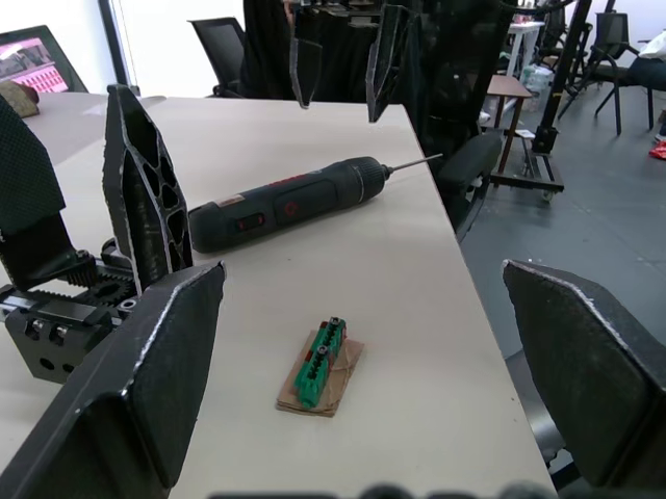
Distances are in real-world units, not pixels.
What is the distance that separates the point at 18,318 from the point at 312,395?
0.117 meters

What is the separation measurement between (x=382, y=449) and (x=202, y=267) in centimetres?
12.6

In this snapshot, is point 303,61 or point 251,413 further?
point 303,61

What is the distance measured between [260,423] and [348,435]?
3.9 cm

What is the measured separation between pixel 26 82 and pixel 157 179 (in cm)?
98.7

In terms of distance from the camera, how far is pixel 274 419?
0.185 meters

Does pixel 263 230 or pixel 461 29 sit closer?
pixel 263 230

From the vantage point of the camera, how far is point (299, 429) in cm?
18.1

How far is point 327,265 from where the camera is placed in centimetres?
29.1

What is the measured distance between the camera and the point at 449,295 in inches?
10.32

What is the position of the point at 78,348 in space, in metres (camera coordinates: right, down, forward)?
(-0.086, 0.034, 0.138)

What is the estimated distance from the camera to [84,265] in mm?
171

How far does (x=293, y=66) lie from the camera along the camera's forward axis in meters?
0.330

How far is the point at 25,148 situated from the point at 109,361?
121mm

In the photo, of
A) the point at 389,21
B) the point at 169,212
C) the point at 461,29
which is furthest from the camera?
the point at 461,29

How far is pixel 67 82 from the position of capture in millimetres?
954

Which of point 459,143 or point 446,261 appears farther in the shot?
point 459,143

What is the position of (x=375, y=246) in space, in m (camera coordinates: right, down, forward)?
(0.031, -0.001, 0.313)

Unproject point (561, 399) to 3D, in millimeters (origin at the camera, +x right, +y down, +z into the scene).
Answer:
(42, 28, 75)

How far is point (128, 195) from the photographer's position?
127 mm

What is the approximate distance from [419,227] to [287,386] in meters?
0.190

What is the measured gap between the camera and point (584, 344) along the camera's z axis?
0.227 feet

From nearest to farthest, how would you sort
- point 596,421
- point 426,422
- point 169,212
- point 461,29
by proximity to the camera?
point 596,421 < point 169,212 < point 426,422 < point 461,29
